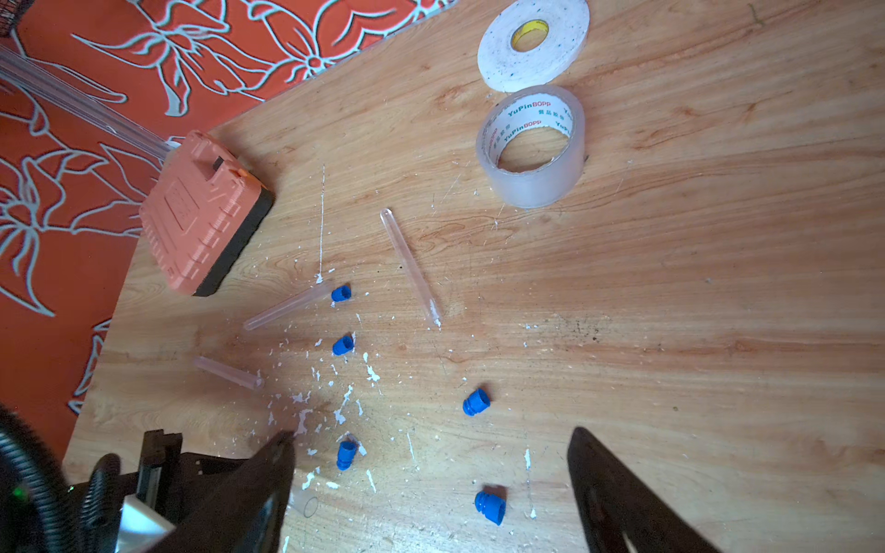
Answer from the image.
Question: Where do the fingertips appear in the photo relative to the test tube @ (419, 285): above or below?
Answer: Below.

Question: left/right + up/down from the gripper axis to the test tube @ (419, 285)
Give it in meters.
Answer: Left: 0.017 meters; down: 0.072 meters.

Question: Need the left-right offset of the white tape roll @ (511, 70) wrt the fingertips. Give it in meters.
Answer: Right: 0.086 meters.

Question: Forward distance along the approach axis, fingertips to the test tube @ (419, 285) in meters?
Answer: 0.225 meters.

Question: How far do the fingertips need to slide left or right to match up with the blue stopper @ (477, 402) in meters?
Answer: Right: 0.036 meters.

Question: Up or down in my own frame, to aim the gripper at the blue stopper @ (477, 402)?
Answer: Down.

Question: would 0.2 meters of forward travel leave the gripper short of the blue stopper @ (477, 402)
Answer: No.

